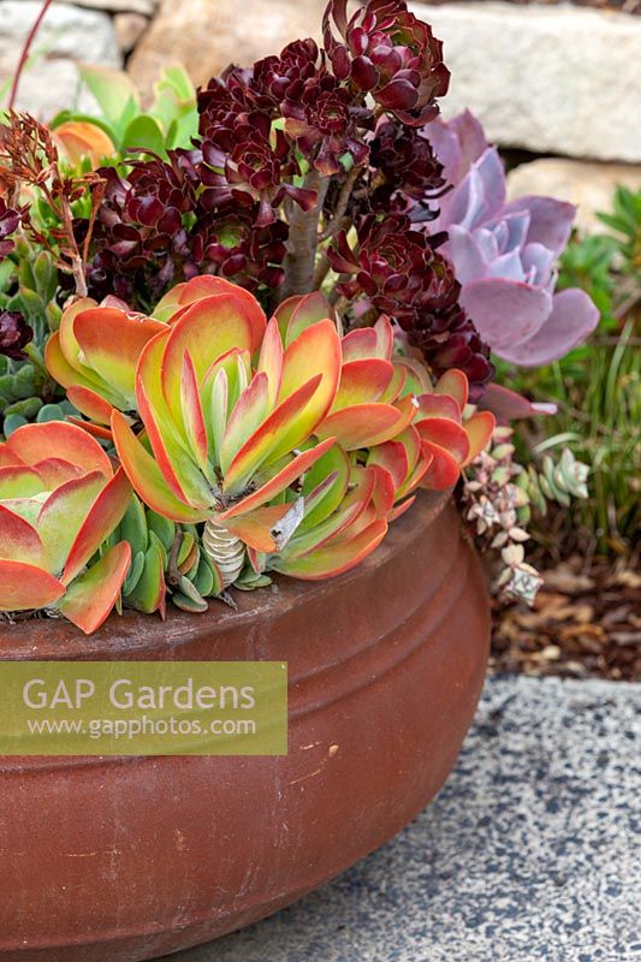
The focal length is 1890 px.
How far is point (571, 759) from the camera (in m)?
1.598
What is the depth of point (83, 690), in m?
1.136
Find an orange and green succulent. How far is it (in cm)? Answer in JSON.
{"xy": [263, 425], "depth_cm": 107.3}
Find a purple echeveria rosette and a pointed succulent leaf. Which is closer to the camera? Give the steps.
Purple echeveria rosette: pixel (506, 253), depth ≈ 138.2 cm
Pointed succulent leaf: pixel (278, 481), depth ≈ 108.6 cm
Depths: 108.6 < 138.2
Closer: pointed succulent leaf
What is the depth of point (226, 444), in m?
1.100
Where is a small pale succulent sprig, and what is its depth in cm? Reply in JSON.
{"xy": [515, 505], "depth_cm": 143.1}
